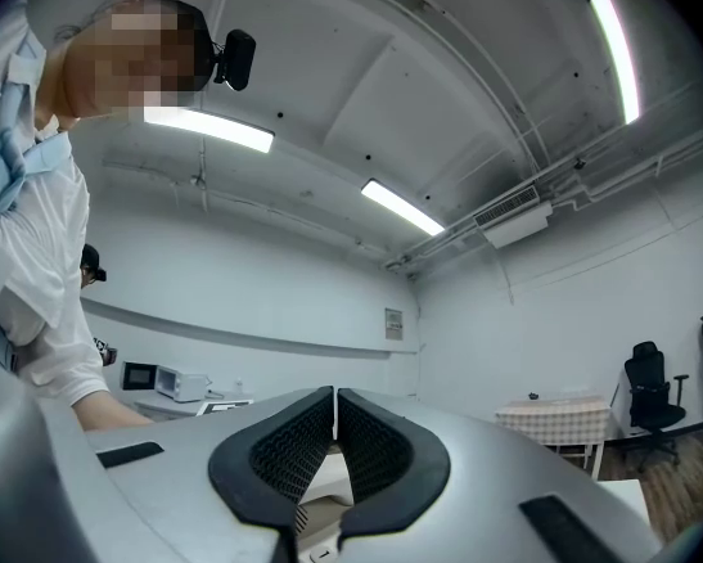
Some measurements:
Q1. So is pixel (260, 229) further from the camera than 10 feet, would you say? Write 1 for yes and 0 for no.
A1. 0

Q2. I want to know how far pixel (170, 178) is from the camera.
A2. 5.1 feet

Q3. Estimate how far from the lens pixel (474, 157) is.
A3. 6.2 feet

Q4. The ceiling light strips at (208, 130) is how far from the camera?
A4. 3.6 feet

